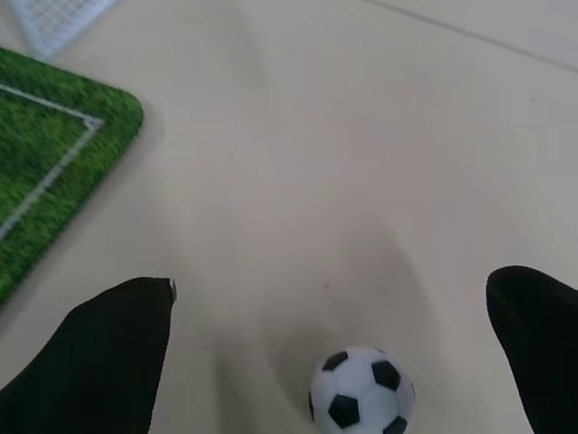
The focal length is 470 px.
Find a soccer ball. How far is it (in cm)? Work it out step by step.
Position in the image: (362, 402)
Edges: (308, 402), (414, 402)
Size in pixels = 414 − 308 = 106 px
Physical size ≈ 2.4 cm
Depth = focal length × physical size ÷ size in pixels = 470 × 2.4 ÷ 106 = 10.6 cm
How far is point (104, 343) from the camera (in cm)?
7.0
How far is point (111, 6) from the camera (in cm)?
18.0
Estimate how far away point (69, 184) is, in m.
0.13
